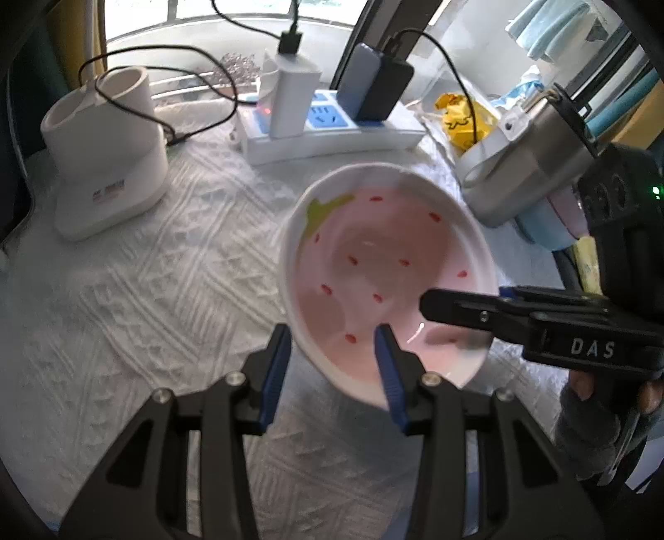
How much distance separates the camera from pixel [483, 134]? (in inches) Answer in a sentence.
The depth is 7.8 inches.
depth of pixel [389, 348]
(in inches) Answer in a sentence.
I'd say 3.8 inches.
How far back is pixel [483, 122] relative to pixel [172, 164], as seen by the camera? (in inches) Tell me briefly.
Roughly 1.7 inches.
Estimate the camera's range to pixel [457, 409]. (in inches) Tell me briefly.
Depth: 2.4 inches.
